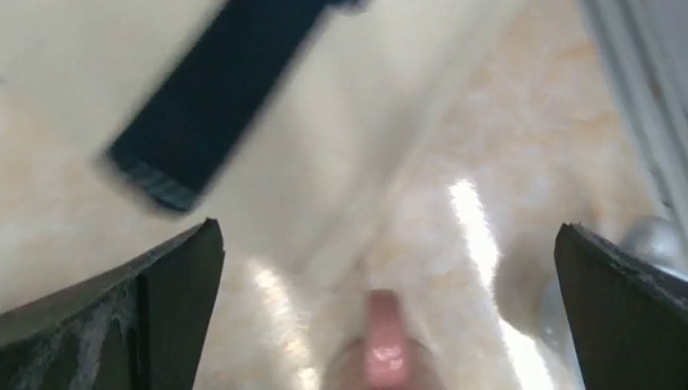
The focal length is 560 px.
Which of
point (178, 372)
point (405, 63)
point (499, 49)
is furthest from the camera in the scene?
point (499, 49)

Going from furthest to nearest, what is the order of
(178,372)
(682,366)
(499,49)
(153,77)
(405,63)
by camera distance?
(499,49) > (405,63) > (153,77) > (178,372) > (682,366)

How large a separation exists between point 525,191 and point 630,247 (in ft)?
0.277

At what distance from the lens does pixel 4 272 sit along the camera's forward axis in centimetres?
39.3

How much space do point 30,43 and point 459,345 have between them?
30.0 centimetres

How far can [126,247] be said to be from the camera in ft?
1.276

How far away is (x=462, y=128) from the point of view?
37.6 cm

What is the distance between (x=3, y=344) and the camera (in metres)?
0.077

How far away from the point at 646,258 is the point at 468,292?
127 millimetres

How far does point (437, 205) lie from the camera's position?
0.377m

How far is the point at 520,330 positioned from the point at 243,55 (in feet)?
0.876

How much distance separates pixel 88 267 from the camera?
39.0cm

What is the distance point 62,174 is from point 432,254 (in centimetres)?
25.4

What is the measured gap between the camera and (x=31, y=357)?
3.02 inches

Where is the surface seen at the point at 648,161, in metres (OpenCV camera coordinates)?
(0.215, -0.023, 0.370)

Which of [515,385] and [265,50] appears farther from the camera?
[515,385]

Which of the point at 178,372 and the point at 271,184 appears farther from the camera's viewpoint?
the point at 271,184

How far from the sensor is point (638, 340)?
9.6 centimetres

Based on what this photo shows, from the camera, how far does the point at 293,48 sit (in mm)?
221

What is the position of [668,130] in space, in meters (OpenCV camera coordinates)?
(0.231, -0.045, 0.371)

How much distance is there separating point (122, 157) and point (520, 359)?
0.288m

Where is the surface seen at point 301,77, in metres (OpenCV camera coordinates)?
(-0.017, -0.047, 0.223)

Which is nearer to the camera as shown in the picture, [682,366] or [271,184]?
[682,366]
